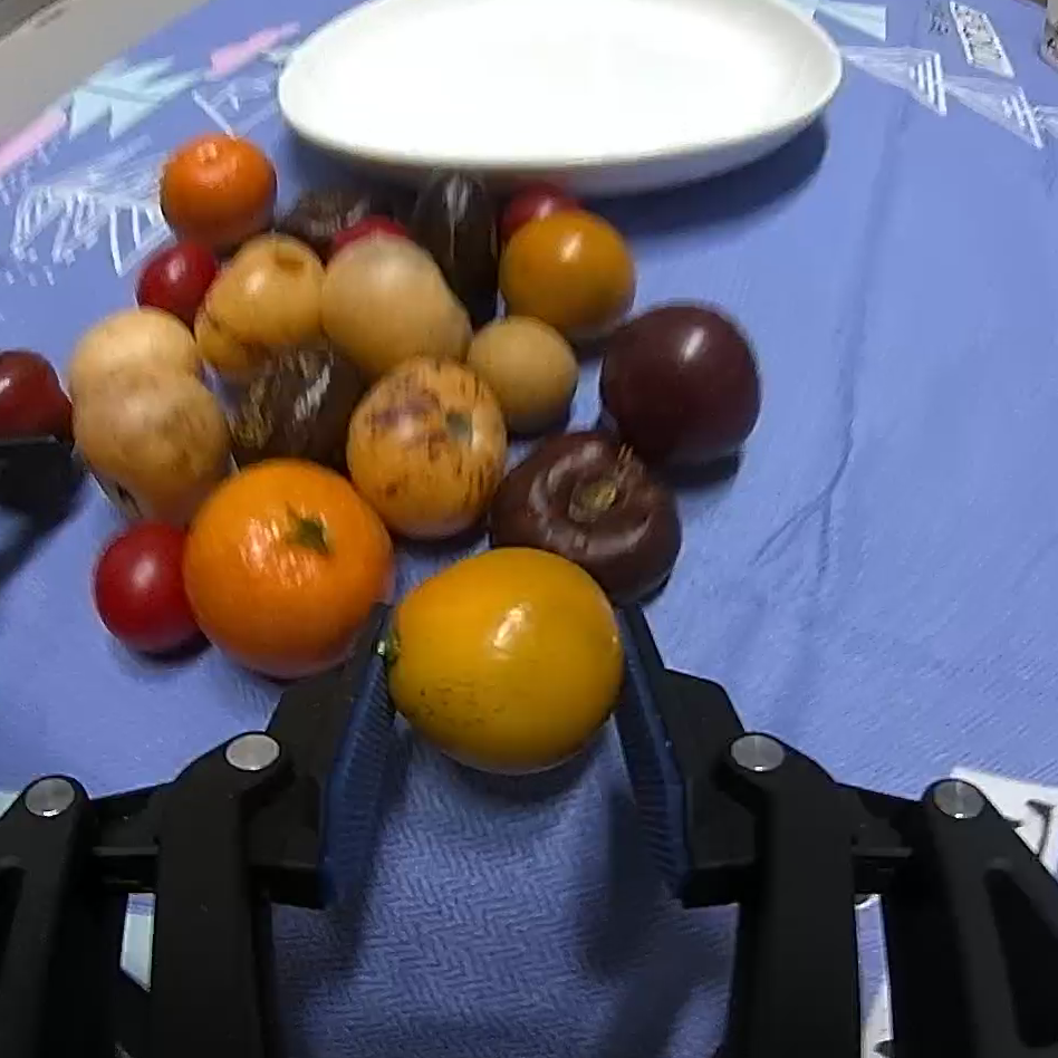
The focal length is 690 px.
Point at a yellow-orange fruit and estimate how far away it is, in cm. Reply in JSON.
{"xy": [508, 655], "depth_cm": 9.2}
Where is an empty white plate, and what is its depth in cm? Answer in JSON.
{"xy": [558, 155], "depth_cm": 19.7}
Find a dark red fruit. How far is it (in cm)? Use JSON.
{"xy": [11, 396], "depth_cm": 15.5}
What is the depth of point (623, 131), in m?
0.257
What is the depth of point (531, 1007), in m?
0.098
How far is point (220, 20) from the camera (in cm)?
45.7
